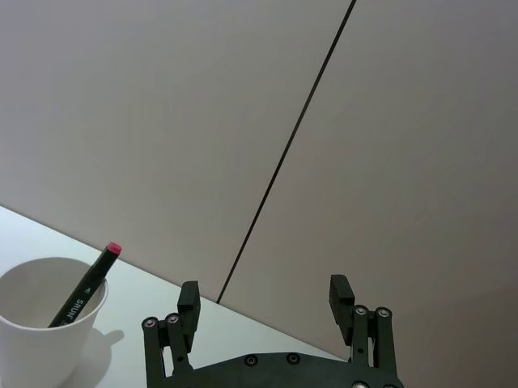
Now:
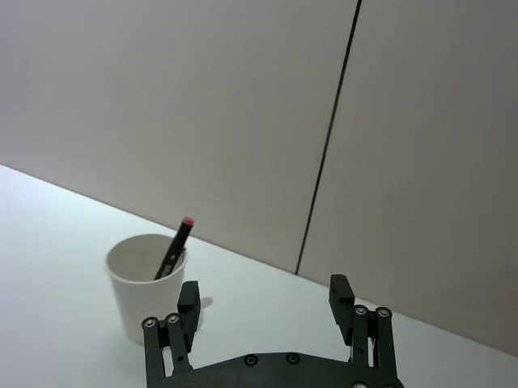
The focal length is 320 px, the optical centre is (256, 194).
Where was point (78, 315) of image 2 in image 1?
out of view
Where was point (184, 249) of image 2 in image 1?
[103, 281]
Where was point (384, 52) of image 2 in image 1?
[347, 97]
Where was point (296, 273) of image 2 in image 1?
[218, 302]
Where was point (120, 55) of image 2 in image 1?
[38, 22]
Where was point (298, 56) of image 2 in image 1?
[261, 80]
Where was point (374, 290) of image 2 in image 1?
[296, 323]
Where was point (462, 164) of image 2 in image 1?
[396, 215]
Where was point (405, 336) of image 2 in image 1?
hidden
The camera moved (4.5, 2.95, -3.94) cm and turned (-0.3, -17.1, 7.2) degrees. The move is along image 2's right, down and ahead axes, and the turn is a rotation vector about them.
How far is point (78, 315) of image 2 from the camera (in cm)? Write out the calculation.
In image 1: out of view, so can't triangulate
Depth by eye ~ 41.2 cm
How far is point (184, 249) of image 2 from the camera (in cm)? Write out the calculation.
In image 1: (103, 281)
Lens distortion: small
Corrected for the turn = (103, 281) rotated by (0.3, 17.1, -7.2) degrees = (219, 283)
Shift in x = 219 - 184 = 35 px
Pixels from centre = 219 - 256 = -37 px
Depth = (focal length * move right - pixels from centre * move ahead) / shift = (320 * 4.5 - (-37) * (-3.94)) / 35 = (1440 - 145.78) / 35 = 1294.22 / 35 = 37.0 cm
